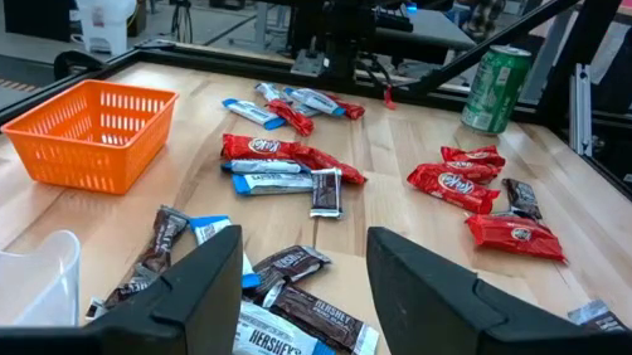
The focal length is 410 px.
Q1. camera to the dark brown candy bar at (320, 319) distance pls
Use centimeters. A rough figure will do.
A1. 26 cm.

Q2. How long does the dark brown candy bar at (320, 319) measure from end to end? Use centimeters. A rough figure will do.
A2. 7 cm.

Q3. Would the dark brown candy bar at (320, 319) make it through a 4.7 cm-wide passage?
A3. Yes.

